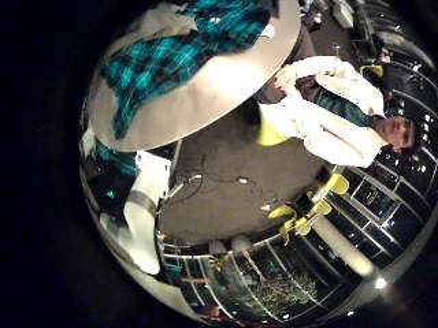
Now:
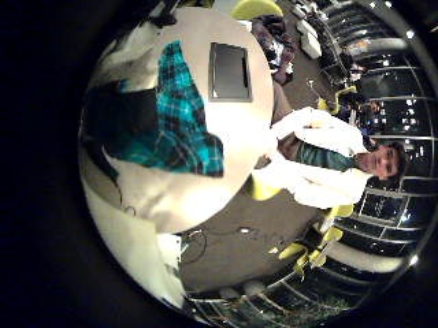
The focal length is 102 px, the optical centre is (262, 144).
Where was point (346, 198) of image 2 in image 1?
[358, 157]
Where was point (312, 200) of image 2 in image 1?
[323, 148]
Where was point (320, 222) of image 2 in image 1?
[314, 192]
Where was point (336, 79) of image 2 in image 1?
[363, 57]
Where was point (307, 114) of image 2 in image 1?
[331, 61]
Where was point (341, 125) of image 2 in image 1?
[364, 81]
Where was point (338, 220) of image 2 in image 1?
[330, 196]
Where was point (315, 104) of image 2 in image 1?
hidden
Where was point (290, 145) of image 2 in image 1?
[309, 88]
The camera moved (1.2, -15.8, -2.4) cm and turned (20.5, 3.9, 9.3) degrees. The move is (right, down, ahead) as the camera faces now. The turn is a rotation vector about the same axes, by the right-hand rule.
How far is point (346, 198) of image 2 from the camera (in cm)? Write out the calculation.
Match in image 1: (358, 157)
Lens distortion: too large to triangulate
Depth by eye ≈ 38.9 cm
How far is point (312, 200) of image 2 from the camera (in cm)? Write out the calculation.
Match in image 1: (323, 148)
Lens distortion: too large to triangulate
Depth by eye ≈ 46.3 cm
